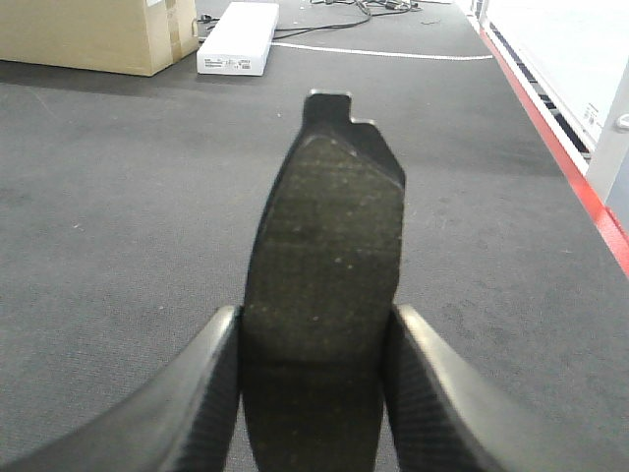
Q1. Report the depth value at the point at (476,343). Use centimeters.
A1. Approx. 43cm

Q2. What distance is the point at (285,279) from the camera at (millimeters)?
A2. Approx. 116mm

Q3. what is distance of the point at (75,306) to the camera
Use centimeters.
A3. Approx. 45cm

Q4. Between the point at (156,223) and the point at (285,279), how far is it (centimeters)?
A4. Approx. 49cm

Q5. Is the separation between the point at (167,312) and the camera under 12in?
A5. No

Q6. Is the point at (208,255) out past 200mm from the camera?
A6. Yes

